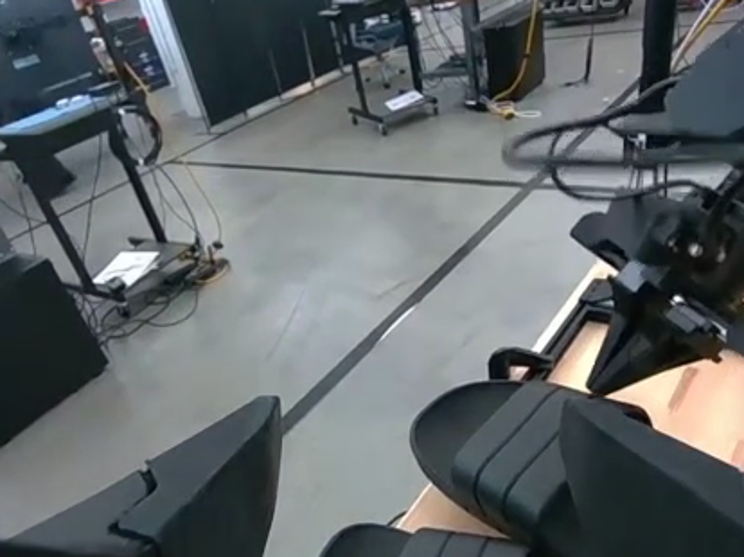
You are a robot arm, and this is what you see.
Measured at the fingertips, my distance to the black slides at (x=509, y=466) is 27.6 cm.
